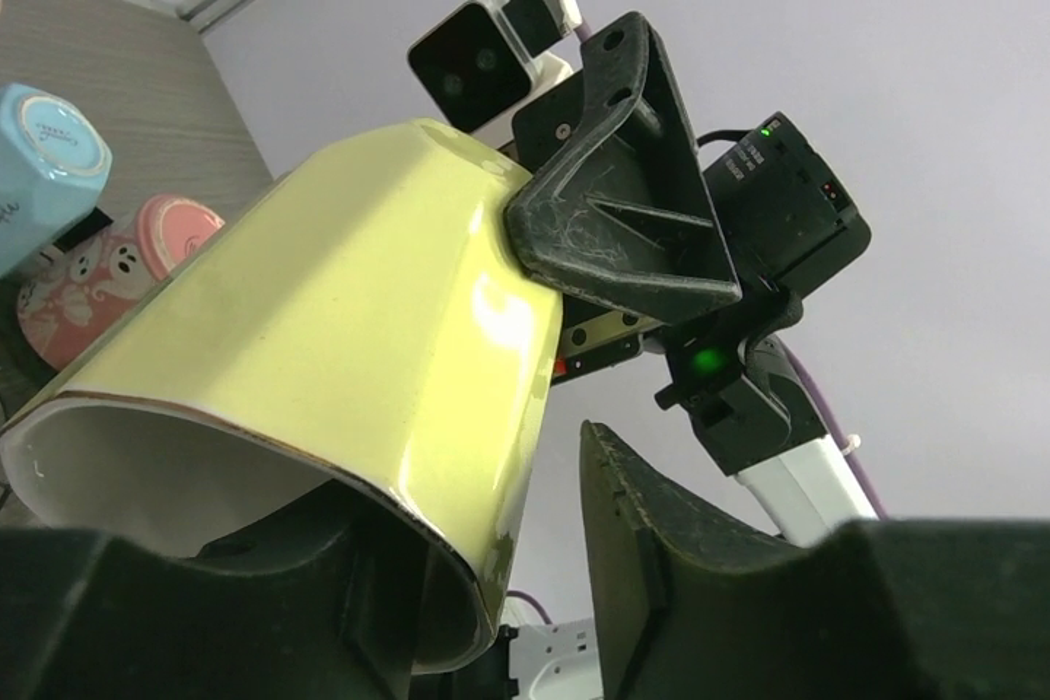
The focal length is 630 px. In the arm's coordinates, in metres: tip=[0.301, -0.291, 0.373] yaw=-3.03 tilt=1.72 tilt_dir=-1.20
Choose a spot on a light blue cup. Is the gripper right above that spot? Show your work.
Light blue cup: pixel (8, 159)
Going straight down, the gripper lands: left of the picture
Offset right in the picture ≈ -0.135 m (measured in the arm's xy plane; from this camera angle, the point appears right of the landing spot)
Offset up in the picture ≈ 0.202 m
Picture right, in the arm's axes = (cos(yaw), sin(yaw)) = (cos(-3.03), sin(-3.03)) = (-0.994, -0.111)
Picture up, in the arm's axes = (-sin(yaw), cos(yaw)) = (0.111, -0.994)
Move = offset right × picture right + offset up × picture up = -0.135 × (-0.994, -0.111) + 0.202 × (0.111, -0.994) = (0.157, -0.186) m
Goal = tip + move = (0.301, -0.291) + (0.157, -0.186) = (0.458, -0.477) m
Length of the move = √(0.157² + (-0.186)²) = 0.243 m
Lined up (within 0.02 m)? 0.243 ≥ 0.02, so no
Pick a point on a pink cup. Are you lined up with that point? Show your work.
Pink cup: pixel (101, 277)
Going straight down, the gripper lands: left of the picture
Offset right in the picture ≈ -0.066 m (measured in the arm's xy plane; from this camera angle, the point appears right of the landing spot)
Offset up in the picture ≈ 0.217 m
Picture right, in the arm's axes = (cos(yaw), sin(yaw)) = (cos(-3.03), sin(-3.03)) = (-0.994, -0.111)
Picture up, in the arm's axes = (-sin(yaw), cos(yaw)) = (0.111, -0.994)
Move = offset right × picture right + offset up × picture up = -0.066 × (-0.994, -0.111) + 0.217 × (0.111, -0.994) = (0.090, -0.208) m
Goal = tip + move = (0.301, -0.291) + (0.090, -0.208) = (0.391, -0.499) m
Length of the move = √(0.090² + (-0.208)²) = 0.227 m
Lined up (within 0.02 m)? 0.227 ≥ 0.02, so no
